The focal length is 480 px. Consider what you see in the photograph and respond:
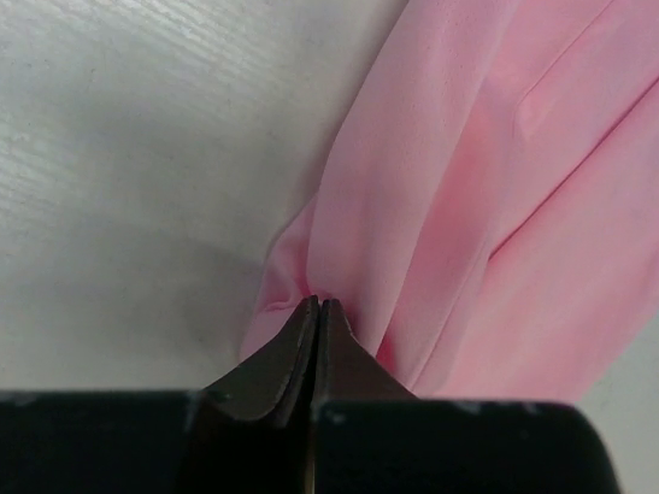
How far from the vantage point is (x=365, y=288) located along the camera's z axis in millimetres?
158

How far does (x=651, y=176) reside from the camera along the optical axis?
225 millimetres

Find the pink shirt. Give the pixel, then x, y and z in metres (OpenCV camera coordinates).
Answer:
[536, 174], at (0.086, -0.030, 0.195)

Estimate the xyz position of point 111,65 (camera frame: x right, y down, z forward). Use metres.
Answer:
(-0.058, -0.048, 0.127)

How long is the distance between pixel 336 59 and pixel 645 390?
0.291 metres

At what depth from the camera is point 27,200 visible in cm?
13.0

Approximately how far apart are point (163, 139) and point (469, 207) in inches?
4.41

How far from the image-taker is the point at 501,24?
164mm

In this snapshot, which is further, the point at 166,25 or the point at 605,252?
the point at 605,252

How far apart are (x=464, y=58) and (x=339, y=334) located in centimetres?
10.9

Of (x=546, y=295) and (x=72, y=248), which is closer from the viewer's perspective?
(x=72, y=248)

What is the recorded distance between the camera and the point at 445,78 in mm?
159

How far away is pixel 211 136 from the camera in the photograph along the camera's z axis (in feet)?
0.468

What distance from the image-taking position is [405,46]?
15.2cm

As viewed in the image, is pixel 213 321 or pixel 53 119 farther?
pixel 213 321

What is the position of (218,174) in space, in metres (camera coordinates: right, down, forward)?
(-0.034, -0.022, 0.147)

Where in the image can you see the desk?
(104, 137)

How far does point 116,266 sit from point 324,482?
133mm

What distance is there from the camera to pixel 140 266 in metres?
0.148
